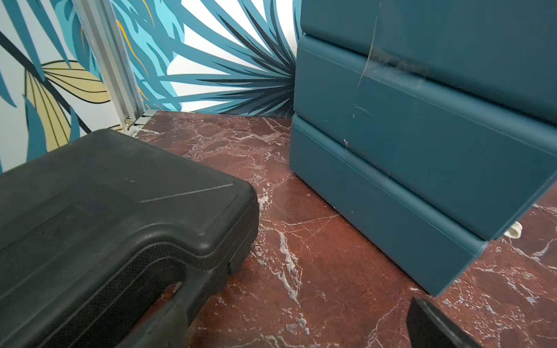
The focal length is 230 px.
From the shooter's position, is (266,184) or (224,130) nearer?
(266,184)

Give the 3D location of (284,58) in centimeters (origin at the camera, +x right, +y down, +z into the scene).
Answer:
(1.2, -18.6, 40.6)

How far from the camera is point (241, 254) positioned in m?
0.20

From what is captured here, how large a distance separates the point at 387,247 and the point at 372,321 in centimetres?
6.1

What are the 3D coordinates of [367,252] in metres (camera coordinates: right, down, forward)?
(0.090, 0.073, 0.227)

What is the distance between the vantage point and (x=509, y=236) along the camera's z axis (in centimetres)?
24.2

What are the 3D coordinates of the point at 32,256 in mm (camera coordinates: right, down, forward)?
(-140, 44, 145)

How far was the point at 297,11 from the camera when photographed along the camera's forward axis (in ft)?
1.20

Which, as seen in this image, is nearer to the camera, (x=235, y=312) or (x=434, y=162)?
(x=434, y=162)

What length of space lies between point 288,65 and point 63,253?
1.229 feet

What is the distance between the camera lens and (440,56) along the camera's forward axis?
131 mm

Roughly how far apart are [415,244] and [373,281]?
5.1 cm

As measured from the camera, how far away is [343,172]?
8.91 inches

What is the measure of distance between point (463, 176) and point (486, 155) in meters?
0.02

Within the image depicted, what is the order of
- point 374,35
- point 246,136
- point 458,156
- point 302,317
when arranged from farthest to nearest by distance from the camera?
point 246,136, point 302,317, point 374,35, point 458,156

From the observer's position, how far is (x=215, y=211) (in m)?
0.17

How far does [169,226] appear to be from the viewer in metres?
0.16

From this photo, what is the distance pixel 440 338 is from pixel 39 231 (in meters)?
0.22

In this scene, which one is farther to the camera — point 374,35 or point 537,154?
point 374,35

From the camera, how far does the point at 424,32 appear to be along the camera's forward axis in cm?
13.4

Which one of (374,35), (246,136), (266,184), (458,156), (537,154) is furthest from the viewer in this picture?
(246,136)

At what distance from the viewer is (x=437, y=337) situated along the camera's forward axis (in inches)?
2.83

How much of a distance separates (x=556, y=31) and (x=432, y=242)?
13.2 centimetres
